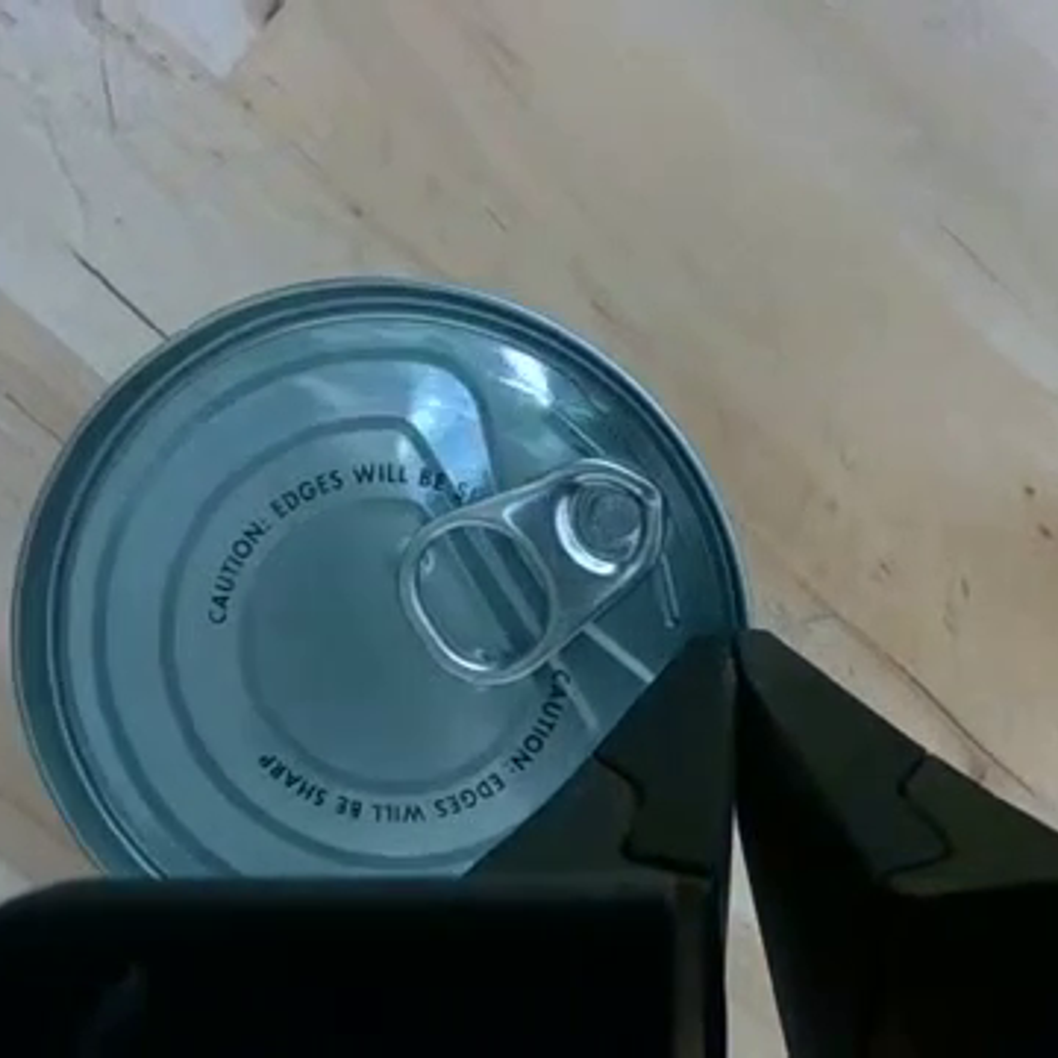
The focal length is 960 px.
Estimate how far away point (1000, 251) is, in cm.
13.6
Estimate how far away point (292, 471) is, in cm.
11.2
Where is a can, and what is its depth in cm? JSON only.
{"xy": [380, 559], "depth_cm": 11.2}
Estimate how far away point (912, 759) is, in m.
0.07
